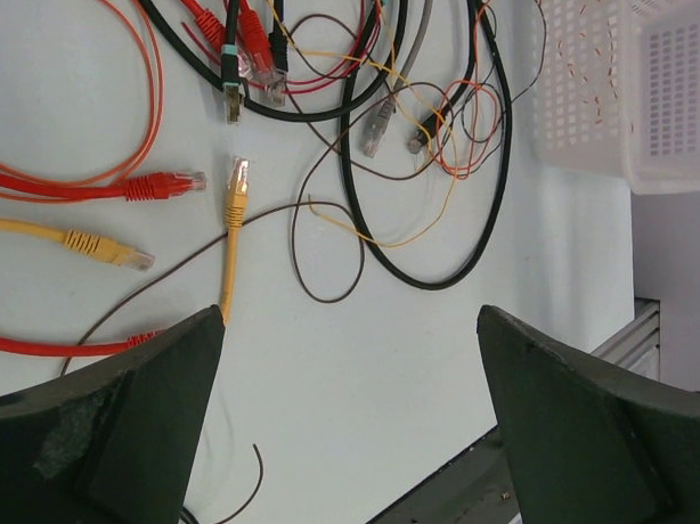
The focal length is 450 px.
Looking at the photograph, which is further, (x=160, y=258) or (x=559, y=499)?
(x=160, y=258)

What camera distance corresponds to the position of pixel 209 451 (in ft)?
0.929

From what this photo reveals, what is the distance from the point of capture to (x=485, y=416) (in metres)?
0.455

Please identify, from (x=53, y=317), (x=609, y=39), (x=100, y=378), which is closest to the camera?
(x=100, y=378)

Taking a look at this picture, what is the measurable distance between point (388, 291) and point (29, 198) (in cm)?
24.4

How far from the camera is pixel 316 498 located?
0.336m

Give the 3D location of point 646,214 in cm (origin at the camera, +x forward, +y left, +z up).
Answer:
(68.4, -46.3, 7.3)

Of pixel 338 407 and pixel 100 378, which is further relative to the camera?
pixel 338 407

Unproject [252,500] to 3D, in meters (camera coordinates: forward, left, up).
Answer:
(0.304, 0.067, -0.164)

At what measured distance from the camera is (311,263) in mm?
319

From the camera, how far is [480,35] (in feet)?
1.333

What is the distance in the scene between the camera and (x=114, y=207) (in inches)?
9.51

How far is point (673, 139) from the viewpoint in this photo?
0.599 metres

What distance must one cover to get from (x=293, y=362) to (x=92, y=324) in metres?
0.130

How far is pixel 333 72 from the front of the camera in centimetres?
31.7

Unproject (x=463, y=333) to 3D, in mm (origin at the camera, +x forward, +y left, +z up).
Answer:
(424, -108, -68)

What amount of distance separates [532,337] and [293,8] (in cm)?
27.7

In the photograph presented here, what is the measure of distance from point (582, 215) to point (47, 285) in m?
0.548

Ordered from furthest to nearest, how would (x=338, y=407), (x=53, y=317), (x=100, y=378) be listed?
(x=338, y=407)
(x=53, y=317)
(x=100, y=378)

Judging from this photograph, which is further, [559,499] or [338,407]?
[338,407]

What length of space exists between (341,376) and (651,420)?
0.954 feet

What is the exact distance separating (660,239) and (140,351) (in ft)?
2.572

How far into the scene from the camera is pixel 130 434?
0.292 feet
